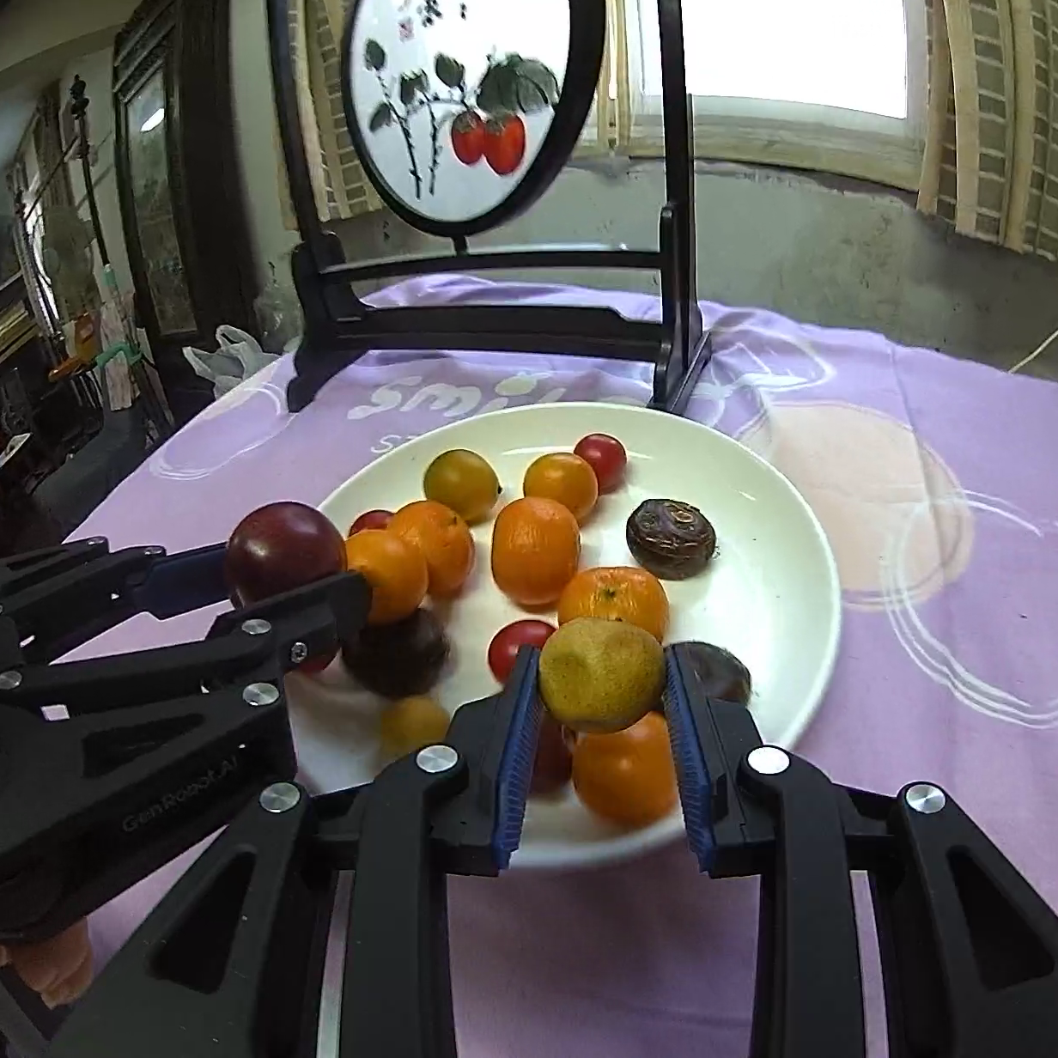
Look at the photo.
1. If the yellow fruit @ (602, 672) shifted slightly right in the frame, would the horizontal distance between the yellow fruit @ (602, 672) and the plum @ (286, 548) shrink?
no
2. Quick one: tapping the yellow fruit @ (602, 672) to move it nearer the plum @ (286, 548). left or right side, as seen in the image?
right
